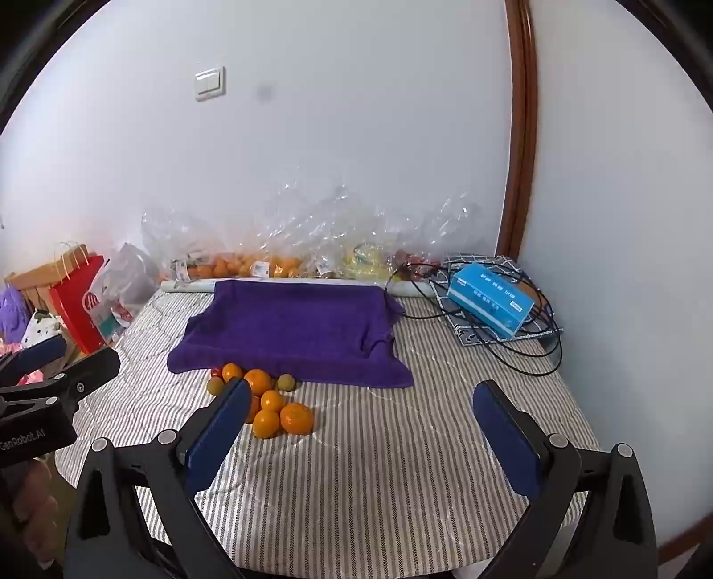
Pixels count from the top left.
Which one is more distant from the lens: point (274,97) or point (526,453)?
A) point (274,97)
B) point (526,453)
A

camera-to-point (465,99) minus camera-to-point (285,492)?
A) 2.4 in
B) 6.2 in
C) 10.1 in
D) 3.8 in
C

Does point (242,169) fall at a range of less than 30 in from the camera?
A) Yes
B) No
A

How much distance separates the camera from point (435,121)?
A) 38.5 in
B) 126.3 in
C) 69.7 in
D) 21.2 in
D

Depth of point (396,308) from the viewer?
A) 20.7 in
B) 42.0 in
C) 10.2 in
A

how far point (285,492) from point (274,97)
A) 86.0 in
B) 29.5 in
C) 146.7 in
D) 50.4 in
B

